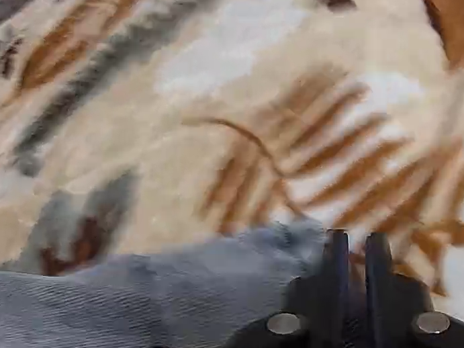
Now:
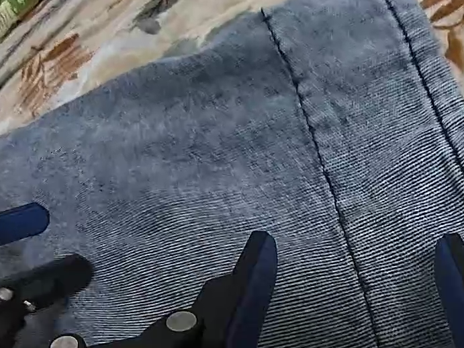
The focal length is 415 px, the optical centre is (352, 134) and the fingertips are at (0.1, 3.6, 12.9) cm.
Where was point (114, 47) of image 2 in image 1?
out of view
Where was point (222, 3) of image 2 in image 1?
[108, 145]
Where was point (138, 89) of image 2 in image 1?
[0, 301]
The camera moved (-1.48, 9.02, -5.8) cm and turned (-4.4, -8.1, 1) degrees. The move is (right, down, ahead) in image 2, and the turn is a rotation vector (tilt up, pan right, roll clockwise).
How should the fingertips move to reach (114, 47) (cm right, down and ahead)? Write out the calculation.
Match in image 1: out of view, so can't triangulate
Depth by eye ~ 27.9 cm
Right of the camera ~ -18.5 cm
Down from the camera ~ -6.8 cm
From the fingertips = (right, down, depth) - fingertips = (-18.5, -6.8, 27.9) - (0.1, 3.6, 12.9) = (-18.6, -10.4, 15.0) cm
Between the fingers? no
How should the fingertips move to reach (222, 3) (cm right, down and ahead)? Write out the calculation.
Match in image 1: (108, 145)
Lens distortion: too large to triangulate
Depth by eye ~ 29.3 cm
Right of the camera ~ -9.9 cm
Down from the camera ~ -10.0 cm
From the fingertips = (right, down, depth) - fingertips = (-9.9, -10.0, 29.3) - (0.1, 3.6, 12.9) = (-10.0, -13.6, 16.4) cm
Between the fingers? no
